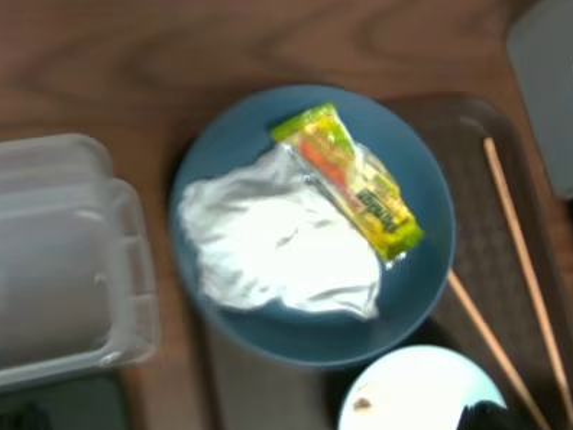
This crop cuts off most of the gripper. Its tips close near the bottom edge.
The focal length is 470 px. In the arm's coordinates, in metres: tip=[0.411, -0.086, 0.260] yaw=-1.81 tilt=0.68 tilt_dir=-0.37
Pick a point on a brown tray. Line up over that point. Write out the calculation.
Brown tray: pixel (275, 401)
Where the gripper would land: (215, 380)
Offset right in the image ≈ 0.045 m
Offset up in the image ≈ -0.016 m
Image right, in the arm's axes = (cos(yaw), sin(yaw)) = (cos(-1.81), sin(-1.81)) = (-0.237, -0.972)
Image up, in the arm's axes = (-sin(yaw), cos(yaw)) = (0.972, -0.237)
Move = offset right · image right + offset up · image up = 0.045 · (-0.237, -0.972) + (-0.016) · (0.972, -0.237) = (-0.026, -0.040) m
Goal = tip + move = (0.411, -0.086) + (-0.026, -0.040) = (0.385, -0.126) m
Distance to move = √((-0.026)² + (-0.040)²) = 0.048 m
Lined up to begin with (within 0.02 m)? 0.048 ≥ 0.02, so no
